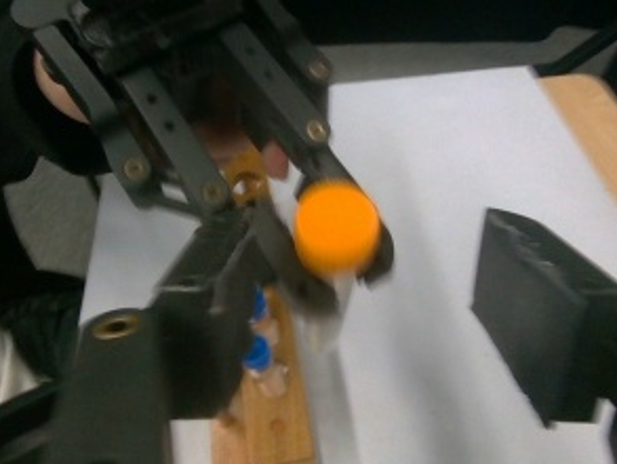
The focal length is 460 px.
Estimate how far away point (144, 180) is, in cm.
12.7
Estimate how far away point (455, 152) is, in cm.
48.1
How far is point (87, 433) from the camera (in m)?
0.049
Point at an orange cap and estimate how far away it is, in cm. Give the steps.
Position in the image: (335, 218)
Edges: (295, 228), (380, 228)
Size in pixels = 380 - 295 = 85 px
Real size ≈ 2.0 cm
Distance = focal length × real size / size in pixels = 460 × 2.0 / 85 = 10.8 cm
